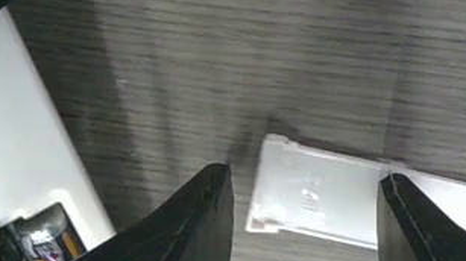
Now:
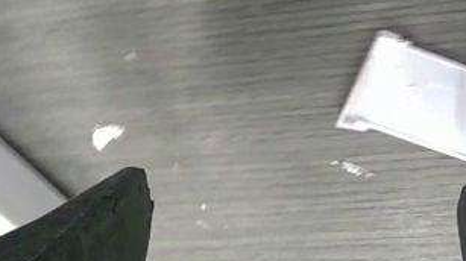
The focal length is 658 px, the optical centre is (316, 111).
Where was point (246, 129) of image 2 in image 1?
out of view
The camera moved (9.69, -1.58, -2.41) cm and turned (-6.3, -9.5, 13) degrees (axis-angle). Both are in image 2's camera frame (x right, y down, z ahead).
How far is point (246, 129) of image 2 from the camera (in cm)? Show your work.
Match in image 1: out of view, so can't triangulate
Depth by eye ≈ 16.5 cm
